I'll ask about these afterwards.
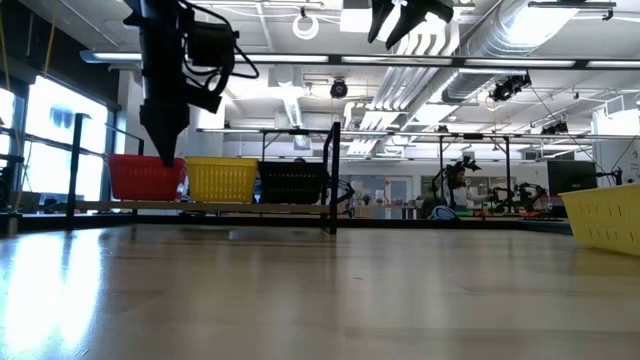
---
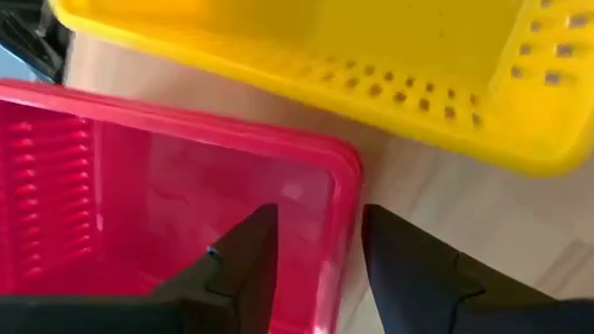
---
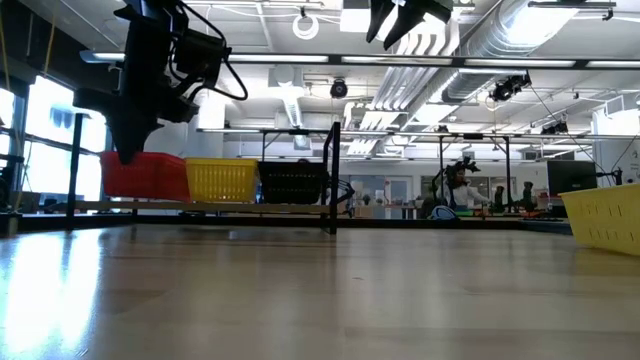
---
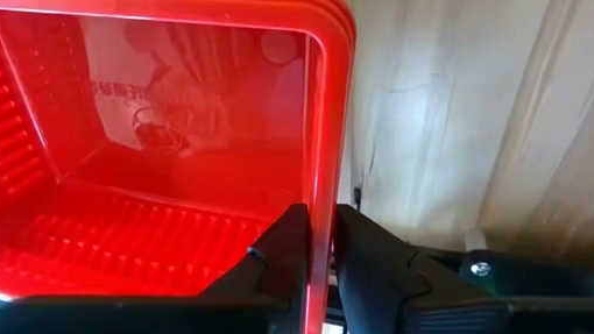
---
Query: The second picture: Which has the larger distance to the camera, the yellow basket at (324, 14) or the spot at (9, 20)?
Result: spot at (9, 20)
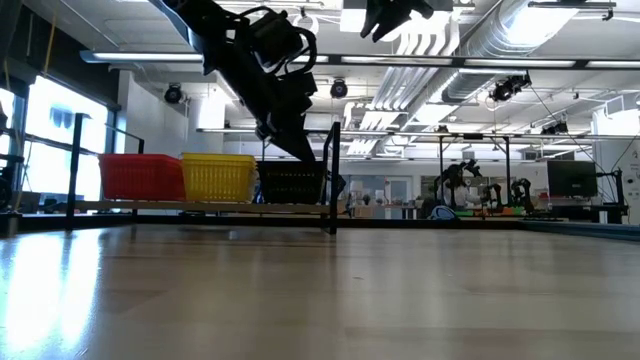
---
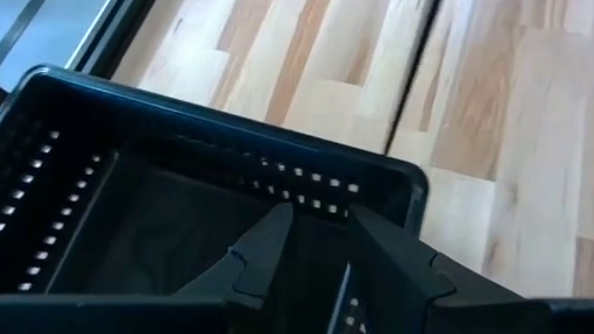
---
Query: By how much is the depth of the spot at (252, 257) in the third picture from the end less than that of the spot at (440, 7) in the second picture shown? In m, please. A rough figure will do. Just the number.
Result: 0.09
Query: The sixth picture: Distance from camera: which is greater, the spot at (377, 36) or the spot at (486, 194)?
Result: spot at (377, 36)
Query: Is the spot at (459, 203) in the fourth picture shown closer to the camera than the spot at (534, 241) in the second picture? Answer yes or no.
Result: no
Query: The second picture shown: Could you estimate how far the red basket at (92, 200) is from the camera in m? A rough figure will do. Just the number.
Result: 0.22
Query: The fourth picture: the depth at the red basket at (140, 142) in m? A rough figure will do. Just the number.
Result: 0.19
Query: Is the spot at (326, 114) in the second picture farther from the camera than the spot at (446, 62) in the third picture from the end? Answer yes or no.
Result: yes
